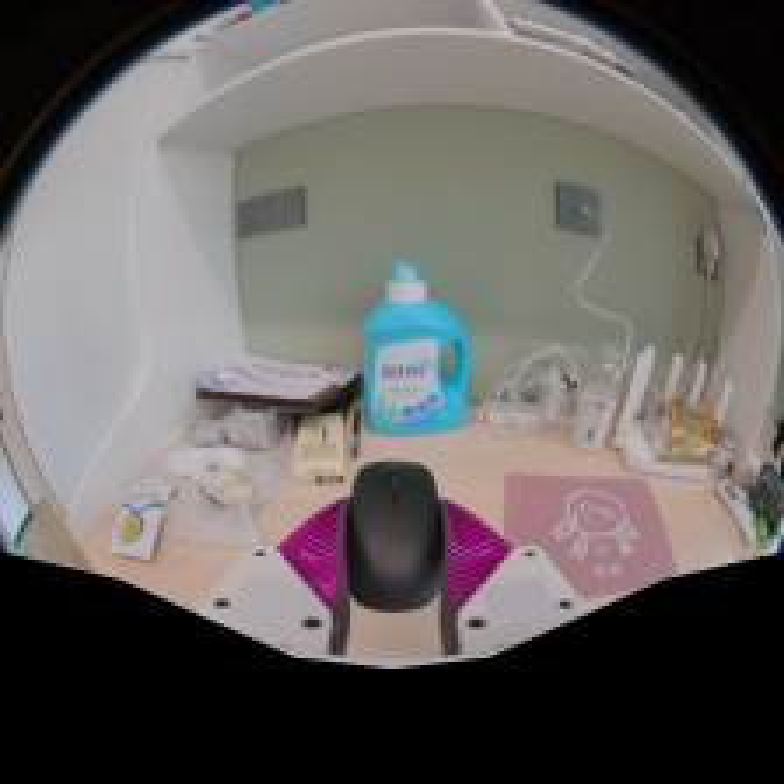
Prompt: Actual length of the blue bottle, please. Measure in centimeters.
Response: 26.7

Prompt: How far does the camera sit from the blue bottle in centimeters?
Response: 47.8

